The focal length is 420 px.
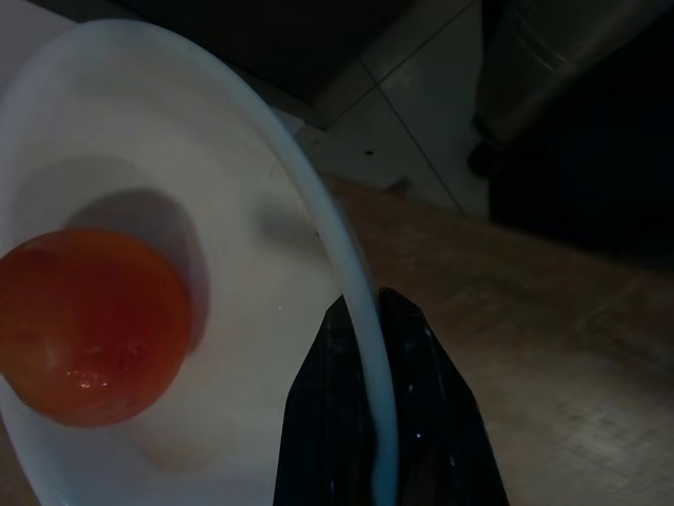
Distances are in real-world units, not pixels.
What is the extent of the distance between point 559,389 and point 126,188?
0.184m

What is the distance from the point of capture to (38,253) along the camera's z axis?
121mm

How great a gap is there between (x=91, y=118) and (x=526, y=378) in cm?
18.6

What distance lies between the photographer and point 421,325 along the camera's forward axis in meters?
0.080

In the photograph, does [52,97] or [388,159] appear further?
[388,159]

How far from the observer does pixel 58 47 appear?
4.15 inches

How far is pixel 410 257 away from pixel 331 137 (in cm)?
86.5

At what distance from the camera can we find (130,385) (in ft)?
0.411

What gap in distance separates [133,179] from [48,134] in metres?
0.028

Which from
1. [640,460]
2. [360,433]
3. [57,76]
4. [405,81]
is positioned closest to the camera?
[360,433]

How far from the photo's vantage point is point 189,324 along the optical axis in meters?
0.145

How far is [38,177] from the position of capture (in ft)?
0.481

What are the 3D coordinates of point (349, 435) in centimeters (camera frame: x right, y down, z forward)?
(0.2, 2.8, 6.5)

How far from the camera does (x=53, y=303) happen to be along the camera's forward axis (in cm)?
11.5

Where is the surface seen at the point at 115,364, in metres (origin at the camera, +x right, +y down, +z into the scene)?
(-0.065, 0.032, 0.121)

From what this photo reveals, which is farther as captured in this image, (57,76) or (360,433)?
(57,76)

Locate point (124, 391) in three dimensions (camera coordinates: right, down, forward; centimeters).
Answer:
(-6.5, 4.1, 12.5)

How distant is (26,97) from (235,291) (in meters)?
0.084

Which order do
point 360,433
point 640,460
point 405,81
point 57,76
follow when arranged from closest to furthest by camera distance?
point 360,433
point 57,76
point 640,460
point 405,81

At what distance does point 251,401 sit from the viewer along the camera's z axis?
139 millimetres

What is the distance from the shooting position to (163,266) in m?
0.141

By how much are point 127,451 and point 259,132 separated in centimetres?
14.2

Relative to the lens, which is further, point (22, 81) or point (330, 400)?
point (22, 81)
